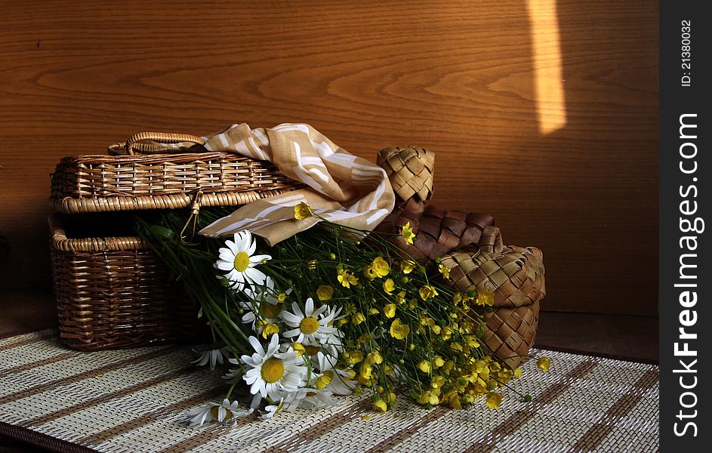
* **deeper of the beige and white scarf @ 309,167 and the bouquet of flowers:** beige and white scarf
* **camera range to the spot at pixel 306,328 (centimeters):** 92.9
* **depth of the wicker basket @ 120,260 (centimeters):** 107.5
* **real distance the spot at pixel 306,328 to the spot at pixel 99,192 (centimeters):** 27.4
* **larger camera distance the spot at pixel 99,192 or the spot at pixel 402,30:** spot at pixel 402,30
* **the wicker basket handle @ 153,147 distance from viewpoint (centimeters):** 113.9
